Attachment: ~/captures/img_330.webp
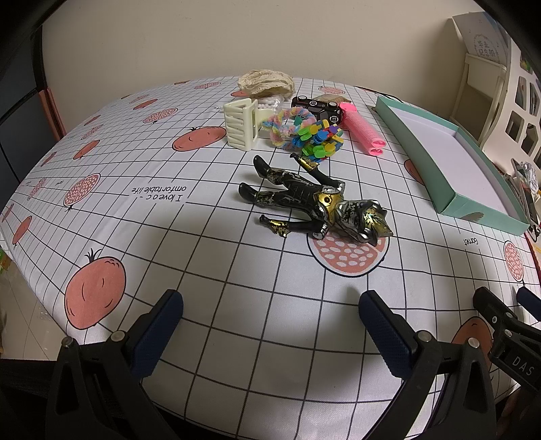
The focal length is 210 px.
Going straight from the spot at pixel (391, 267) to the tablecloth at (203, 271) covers 125 millimetres.
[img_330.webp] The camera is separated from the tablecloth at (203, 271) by 124 millimetres.
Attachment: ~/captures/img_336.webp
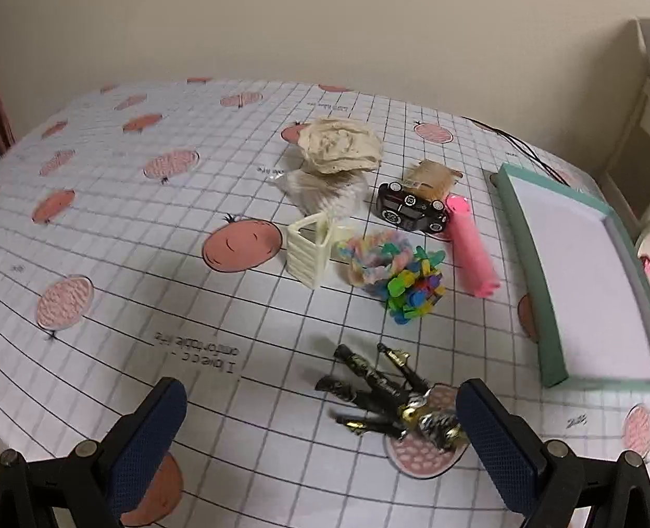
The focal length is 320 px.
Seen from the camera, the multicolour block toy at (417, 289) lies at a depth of 216 millimetres.
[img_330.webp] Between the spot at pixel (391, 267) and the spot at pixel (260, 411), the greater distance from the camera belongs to the spot at pixel (391, 267).
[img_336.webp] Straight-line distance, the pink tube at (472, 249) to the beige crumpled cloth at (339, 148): 149 millimetres.
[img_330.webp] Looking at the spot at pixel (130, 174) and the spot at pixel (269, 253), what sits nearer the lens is the spot at pixel (269, 253).
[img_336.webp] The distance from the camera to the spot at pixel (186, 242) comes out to 270 millimetres.
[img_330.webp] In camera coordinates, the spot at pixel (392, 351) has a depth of 65 millimetres.
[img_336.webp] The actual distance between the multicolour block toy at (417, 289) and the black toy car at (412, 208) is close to 95 millimetres.
